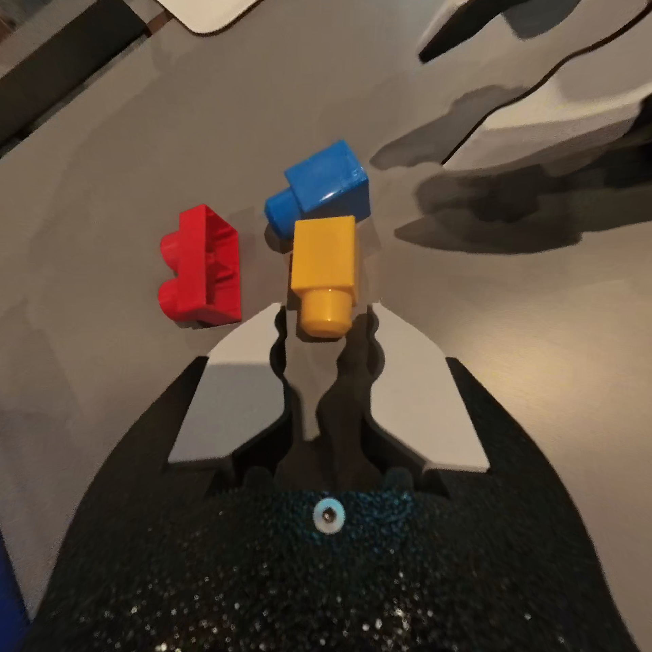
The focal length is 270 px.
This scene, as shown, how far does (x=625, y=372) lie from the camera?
126 millimetres

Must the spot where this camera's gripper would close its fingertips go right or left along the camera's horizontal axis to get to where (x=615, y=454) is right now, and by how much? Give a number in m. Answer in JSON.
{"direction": "right", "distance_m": 0.127}

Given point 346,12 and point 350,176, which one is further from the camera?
point 346,12

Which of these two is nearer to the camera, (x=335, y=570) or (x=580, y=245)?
(x=335, y=570)

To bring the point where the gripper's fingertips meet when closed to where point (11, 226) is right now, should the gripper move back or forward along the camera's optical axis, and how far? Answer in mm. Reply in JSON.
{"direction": "forward", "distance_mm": 92}

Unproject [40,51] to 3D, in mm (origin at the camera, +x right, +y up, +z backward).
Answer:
(-308, 296, -295)

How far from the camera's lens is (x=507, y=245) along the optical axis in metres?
0.151

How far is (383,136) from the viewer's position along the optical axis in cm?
18.4

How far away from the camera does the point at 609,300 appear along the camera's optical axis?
0.134 m

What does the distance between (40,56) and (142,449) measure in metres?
0.468

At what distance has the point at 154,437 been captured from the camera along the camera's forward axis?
0.219 ft

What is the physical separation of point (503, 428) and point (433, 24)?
158 millimetres

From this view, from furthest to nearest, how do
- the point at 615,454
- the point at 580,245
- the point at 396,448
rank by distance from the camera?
1. the point at 580,245
2. the point at 615,454
3. the point at 396,448

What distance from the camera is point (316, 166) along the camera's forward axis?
0.149m

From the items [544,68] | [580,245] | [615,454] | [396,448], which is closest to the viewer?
[396,448]

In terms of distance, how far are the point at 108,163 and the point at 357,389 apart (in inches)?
10.89

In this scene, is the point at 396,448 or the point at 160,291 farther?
the point at 160,291

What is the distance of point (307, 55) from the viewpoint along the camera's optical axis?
21.6 cm

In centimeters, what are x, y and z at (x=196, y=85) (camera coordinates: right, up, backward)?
(-11.1, 20.5, -23.3)

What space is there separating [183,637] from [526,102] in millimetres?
158

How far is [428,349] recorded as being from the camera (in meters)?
0.097

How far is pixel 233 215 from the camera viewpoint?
19.3 centimetres

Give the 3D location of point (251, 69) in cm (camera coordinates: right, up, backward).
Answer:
(-6.1, 21.1, -22.4)

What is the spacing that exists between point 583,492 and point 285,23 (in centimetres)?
37.3

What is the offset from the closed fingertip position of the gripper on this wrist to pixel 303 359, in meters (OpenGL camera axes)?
(-0.013, -0.029, -0.014)

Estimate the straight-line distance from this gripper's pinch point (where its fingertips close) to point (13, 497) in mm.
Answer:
232

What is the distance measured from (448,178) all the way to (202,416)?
184 millimetres
